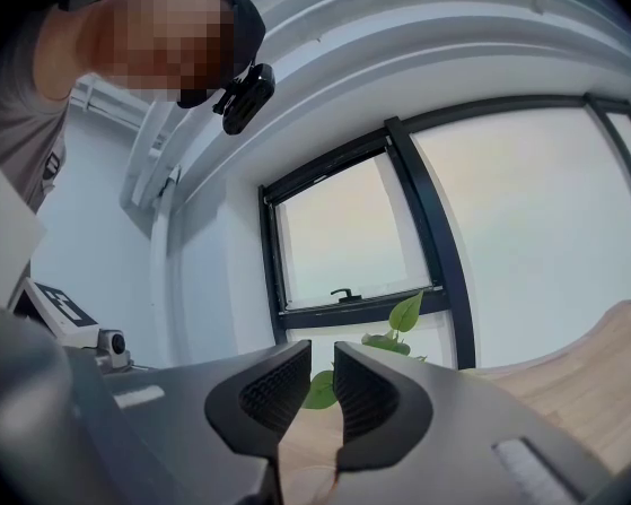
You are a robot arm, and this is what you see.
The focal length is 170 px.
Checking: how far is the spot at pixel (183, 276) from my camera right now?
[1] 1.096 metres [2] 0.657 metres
1
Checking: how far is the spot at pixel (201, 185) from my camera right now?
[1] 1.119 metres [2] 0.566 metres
1
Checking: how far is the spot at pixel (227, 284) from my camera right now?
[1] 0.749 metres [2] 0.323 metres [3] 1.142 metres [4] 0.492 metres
1
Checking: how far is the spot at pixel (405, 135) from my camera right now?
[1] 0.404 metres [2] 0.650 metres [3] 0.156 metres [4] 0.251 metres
2
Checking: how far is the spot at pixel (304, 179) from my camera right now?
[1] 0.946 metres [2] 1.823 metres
1
